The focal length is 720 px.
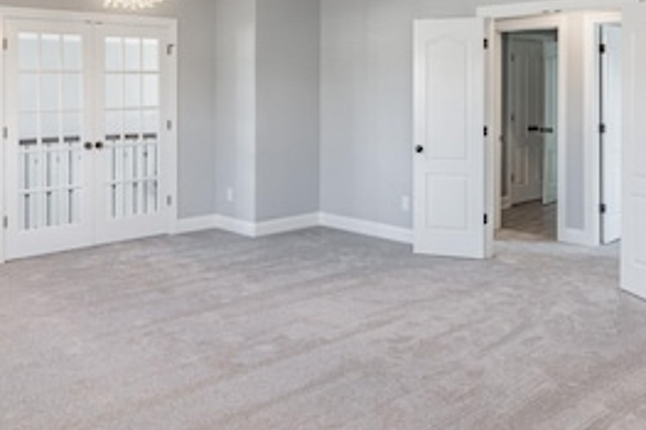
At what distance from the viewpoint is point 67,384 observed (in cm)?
374

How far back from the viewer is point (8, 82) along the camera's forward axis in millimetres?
6063

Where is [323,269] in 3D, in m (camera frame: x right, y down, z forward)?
(0.01, 0.41, 5.92)

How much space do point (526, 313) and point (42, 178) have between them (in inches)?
166

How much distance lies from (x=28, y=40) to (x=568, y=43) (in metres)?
4.93

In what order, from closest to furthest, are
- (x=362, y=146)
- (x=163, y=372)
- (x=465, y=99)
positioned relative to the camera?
(x=163, y=372)
(x=465, y=99)
(x=362, y=146)

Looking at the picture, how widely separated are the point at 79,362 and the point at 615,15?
215 inches

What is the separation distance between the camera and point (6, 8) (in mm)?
5950

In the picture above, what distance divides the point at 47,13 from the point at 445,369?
15.1ft

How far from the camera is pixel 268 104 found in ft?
23.5

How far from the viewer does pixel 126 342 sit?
431 centimetres

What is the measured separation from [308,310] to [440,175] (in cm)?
211

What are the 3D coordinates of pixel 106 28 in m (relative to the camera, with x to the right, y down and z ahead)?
(-1.99, -1.74, 6.60)

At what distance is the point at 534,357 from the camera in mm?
4005

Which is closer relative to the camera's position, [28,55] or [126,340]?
[126,340]

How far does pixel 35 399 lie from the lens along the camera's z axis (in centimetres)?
358

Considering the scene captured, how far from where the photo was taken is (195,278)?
18.6 feet

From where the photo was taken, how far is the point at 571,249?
260 inches

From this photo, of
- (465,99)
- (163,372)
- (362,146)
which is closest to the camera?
(163,372)

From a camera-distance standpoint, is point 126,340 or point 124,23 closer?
point 126,340

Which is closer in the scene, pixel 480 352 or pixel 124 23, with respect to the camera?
pixel 480 352

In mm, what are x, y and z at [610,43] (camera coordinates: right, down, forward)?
(2753, -1657, 6696)

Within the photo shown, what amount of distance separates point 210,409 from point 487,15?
406 centimetres
